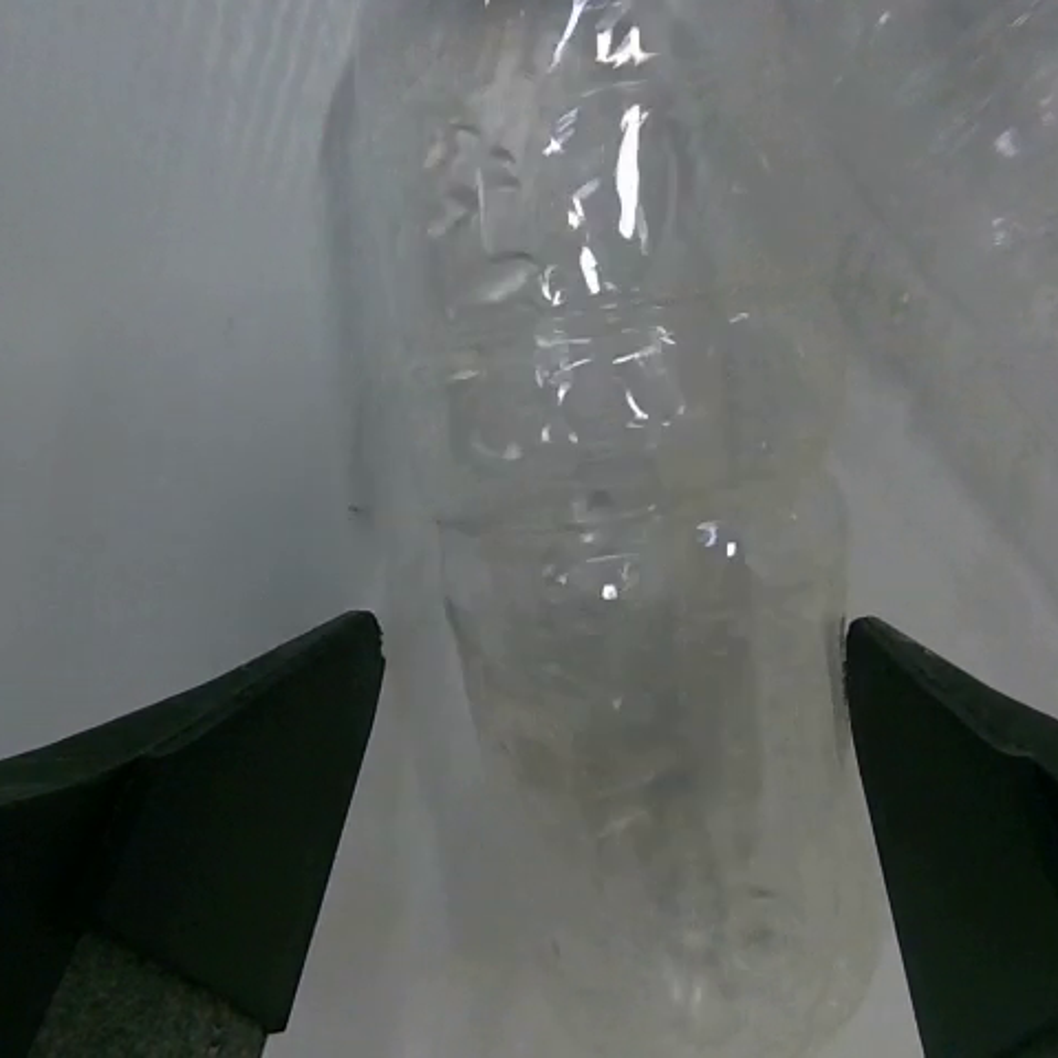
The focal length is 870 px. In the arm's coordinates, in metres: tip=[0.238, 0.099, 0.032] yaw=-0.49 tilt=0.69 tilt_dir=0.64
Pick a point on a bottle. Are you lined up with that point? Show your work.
Bottle: at (589, 243)
Spot straight below the gripper: (582, 602)
Offset right in the image ≈ 0.003 m
Offset up in the image ≈ 0.065 m
Image right, in the arm's axes = (cos(yaw), sin(yaw)) = (cos(-0.49), sin(-0.49)) = (0.882, -0.471)
Image up, in the arm's axes = (-sin(yaw), cos(yaw)) = (0.471, 0.882)
Move = offset right × image right + offset up × image up = 0.003 × (0.882, -0.471) + 0.065 × (0.471, 0.882) = (0.033, 0.056) m
Goal = tip + move = (0.238, 0.099) + (0.033, 0.056) = (0.271, 0.155) m
Length of the move = √(0.033² + 0.056²) = 0.065 m
Lined up (within 0.02 m)? 0.065 ≥ 0.02, so no
